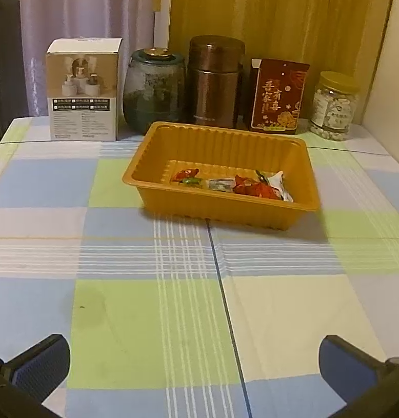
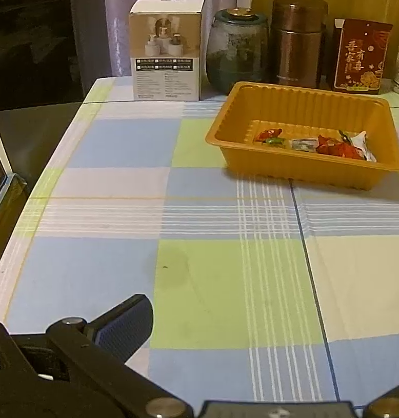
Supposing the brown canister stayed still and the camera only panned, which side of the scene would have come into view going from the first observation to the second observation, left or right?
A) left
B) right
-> A
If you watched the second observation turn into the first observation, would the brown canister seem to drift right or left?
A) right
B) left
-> B
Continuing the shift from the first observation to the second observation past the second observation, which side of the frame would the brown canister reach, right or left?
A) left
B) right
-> B
